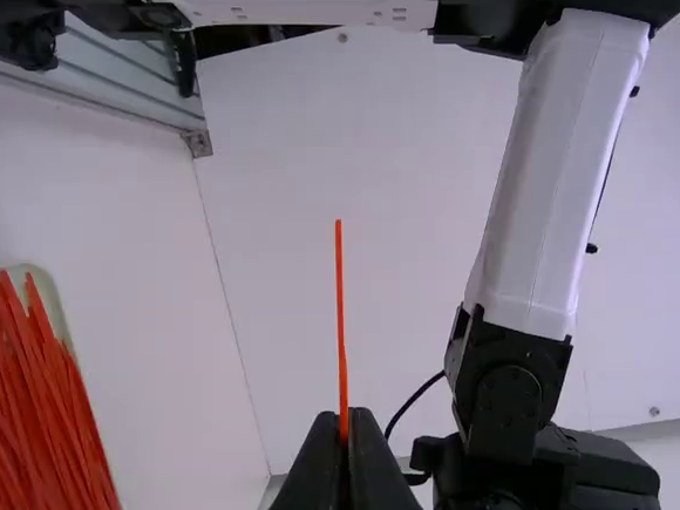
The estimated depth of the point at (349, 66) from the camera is 76 cm.
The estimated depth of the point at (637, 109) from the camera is 74 cm.
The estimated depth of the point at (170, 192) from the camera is 69 cm.
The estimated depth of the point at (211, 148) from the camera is 79 cm.
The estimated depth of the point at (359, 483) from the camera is 6 cm.
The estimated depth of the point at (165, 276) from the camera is 63 cm.
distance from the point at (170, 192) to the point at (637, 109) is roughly 75 cm
